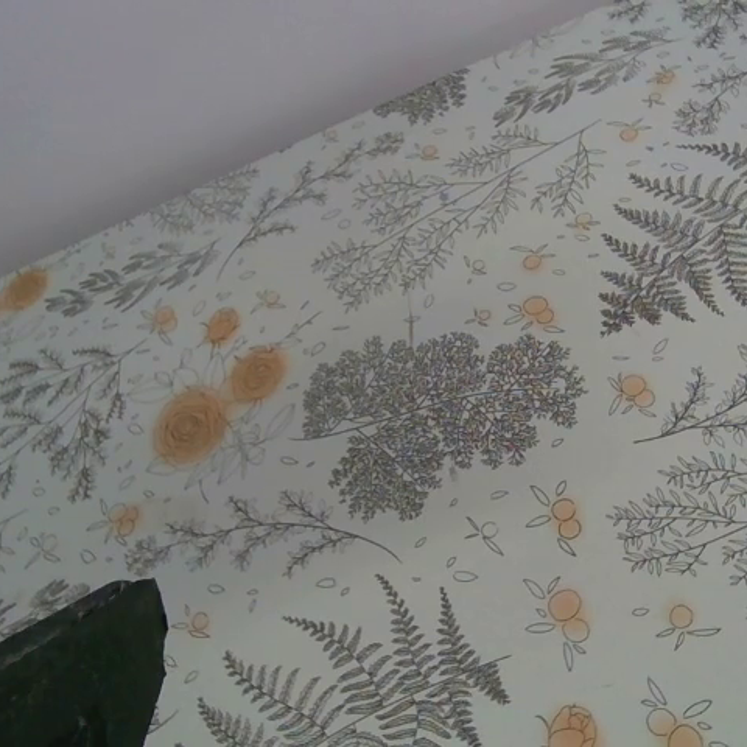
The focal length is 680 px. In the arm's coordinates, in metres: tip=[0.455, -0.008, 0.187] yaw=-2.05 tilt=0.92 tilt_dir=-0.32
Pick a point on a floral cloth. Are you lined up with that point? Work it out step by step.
Floral cloth: pixel (621, 346)
Going straight down, the gripper lands at: (577, 671)
Error right in the picture ≈ 0.030 m
Error up in the picture ≈ 0.132 m
Picture right, in the arm's axes = (cos(yaw), sin(yaw)) = (cos(-2.05), sin(-2.05)) = (-0.461, -0.887)
Picture up, in the arm's axes = (-sin(yaw), cos(yaw)) = (0.887, -0.461)
Move = error right · picture right + error up · picture up = 0.030 · (-0.461, -0.887) + 0.132 · (0.887, -0.461) = (0.103, -0.087) m
Target = tip + move = (0.455, -0.008) + (0.103, -0.087) = (0.558, -0.095) m
Length of the move = √(0.103² + (-0.087)²) = 0.135 m
Lined up (within 0.02 m)? 0.135 ≥ 0.02, so no
